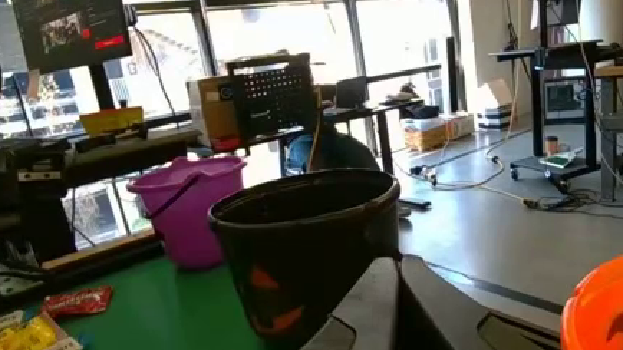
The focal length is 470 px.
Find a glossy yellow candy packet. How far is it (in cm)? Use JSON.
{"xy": [17, 342], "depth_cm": 50.3}
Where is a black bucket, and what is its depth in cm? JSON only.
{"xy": [305, 227], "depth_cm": 35.2}
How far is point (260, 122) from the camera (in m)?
2.651
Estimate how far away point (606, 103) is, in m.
2.942
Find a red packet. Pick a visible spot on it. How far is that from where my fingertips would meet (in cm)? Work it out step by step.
Where the fingertips would meet: at (401, 276), depth ≈ 10.9 cm
Red packet: at (83, 303), depth ≈ 58.1 cm
Ahead = object depth - fingertip depth = 58.1 - 10.9 = 47.2 cm
Right of the fingertips ≈ -35.3 cm
Down from the fingertips ≈ 11.5 cm
Distance = sqrt(ahead^2 + right^2 + down^2) = sqrt(47.2^2 + (-35.3)^2 + 11.5^2) = 60.1 cm
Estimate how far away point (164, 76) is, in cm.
365.3
